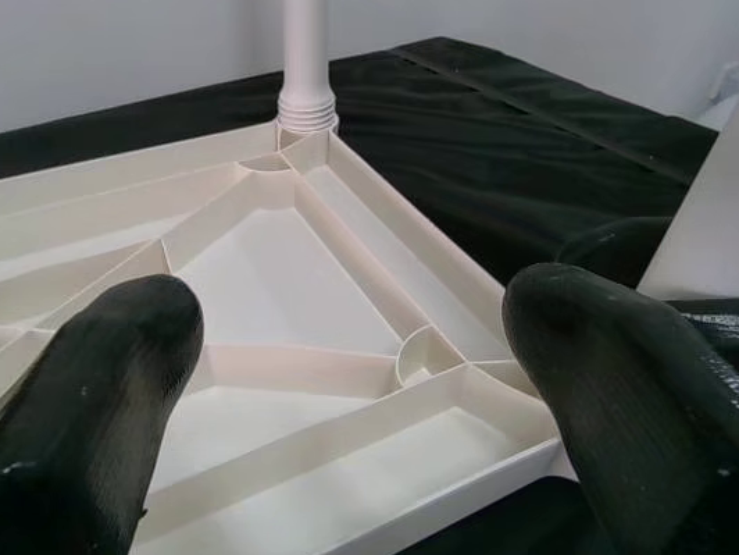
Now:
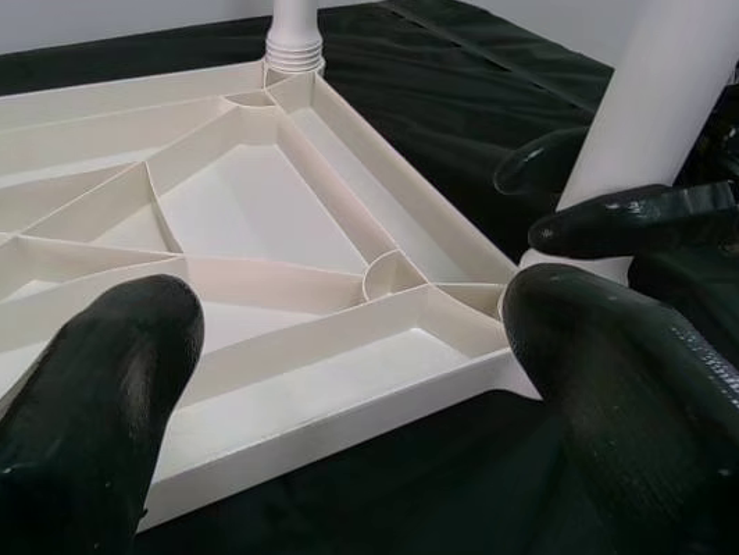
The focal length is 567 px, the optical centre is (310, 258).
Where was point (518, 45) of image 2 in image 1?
[536, 85]
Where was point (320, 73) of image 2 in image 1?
[334, 130]
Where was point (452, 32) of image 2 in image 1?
[466, 77]
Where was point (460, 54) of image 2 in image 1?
[477, 100]
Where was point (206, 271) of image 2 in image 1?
[226, 360]
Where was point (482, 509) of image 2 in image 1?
out of view
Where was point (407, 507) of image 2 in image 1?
out of view
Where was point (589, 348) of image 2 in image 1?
on the gripper
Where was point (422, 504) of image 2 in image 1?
out of view
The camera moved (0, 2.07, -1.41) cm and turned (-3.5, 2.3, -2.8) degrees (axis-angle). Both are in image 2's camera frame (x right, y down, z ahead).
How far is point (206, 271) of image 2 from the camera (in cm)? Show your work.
Match in image 1: (226, 360)
Lens distortion: small
Corrected for the turn = (226, 360) rotated by (3.5, -2.3, 2.8) degrees = (199, 320)
Shift in y = 320 - 271 = 49 px
Pixels from centre = 320 - 258 = 62 px
Depth = (focal length × move down - pixels from centre × move ahead) / shift = (567 × 2.07 - 62 × (-1.41)) / 49 = (1173.69 - (-87.42)) / 49 = 1261.11 / 49 = 25.7 cm
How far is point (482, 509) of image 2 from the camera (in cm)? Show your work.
Match in image 1: out of view, so can't triangulate
Depth ≈ 19.5 cm
